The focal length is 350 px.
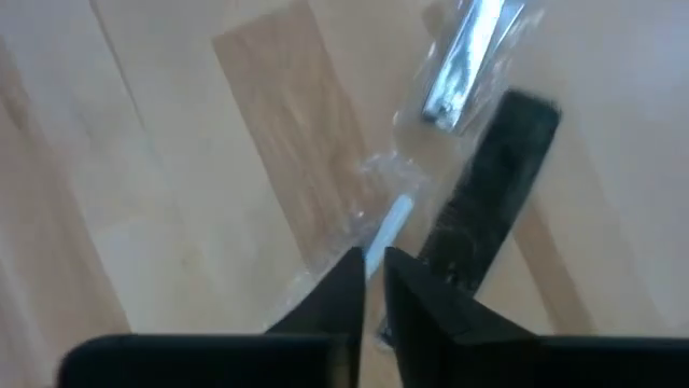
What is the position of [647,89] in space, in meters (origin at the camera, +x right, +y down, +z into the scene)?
(0.131, -0.047, 0.150)

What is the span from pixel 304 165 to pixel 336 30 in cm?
6.1

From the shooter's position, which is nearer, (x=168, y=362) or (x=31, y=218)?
(x=168, y=362)

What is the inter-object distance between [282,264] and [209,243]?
0.035 m

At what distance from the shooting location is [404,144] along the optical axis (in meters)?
0.154

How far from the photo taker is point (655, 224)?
151 mm

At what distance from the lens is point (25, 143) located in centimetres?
15.9

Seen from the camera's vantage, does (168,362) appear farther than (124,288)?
No

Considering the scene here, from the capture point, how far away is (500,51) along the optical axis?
0.151 meters

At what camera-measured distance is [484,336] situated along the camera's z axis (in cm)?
5.5

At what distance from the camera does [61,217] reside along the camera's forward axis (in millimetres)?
160

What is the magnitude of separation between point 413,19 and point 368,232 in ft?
0.313

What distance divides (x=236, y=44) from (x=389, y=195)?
0.096 m

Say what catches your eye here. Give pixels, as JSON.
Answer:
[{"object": "clear-wrapped stick", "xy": [390, 220]}]

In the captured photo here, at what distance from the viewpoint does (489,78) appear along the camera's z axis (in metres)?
0.152

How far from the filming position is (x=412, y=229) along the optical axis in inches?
6.11

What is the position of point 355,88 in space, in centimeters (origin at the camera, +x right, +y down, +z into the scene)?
(0.4, -4.8, 15.4)
